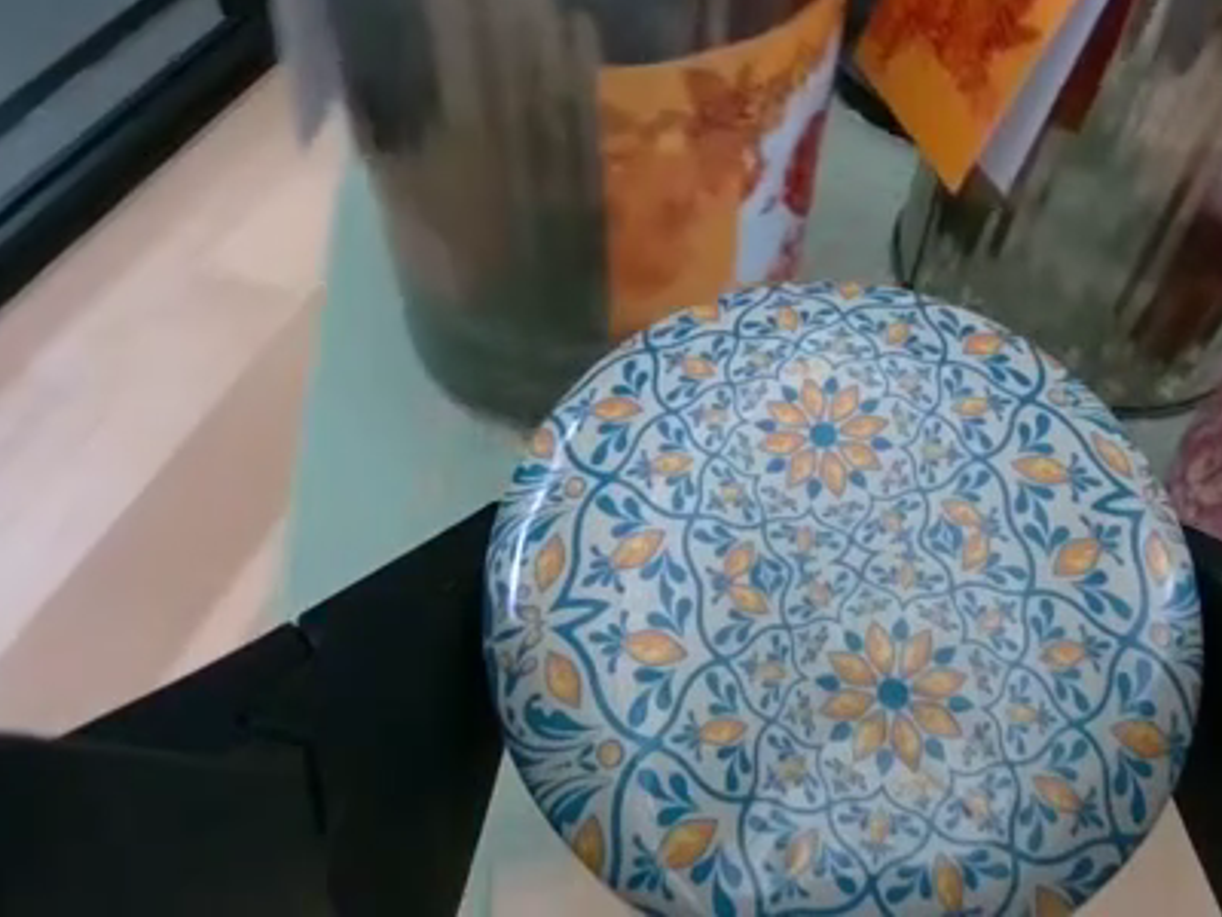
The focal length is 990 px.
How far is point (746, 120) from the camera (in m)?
0.128
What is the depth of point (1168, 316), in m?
0.166
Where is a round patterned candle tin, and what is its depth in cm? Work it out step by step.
Position in the image: (844, 597)
Endpoints: (490, 599), (1196, 599)
Apparent size = 1196 − 490 = 706 px
Physical size ≈ 6.0 cm
Depth = focal length × physical size / apparent size = 990 × 6.0 / 706 = 8.4 cm
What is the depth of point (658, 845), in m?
0.076
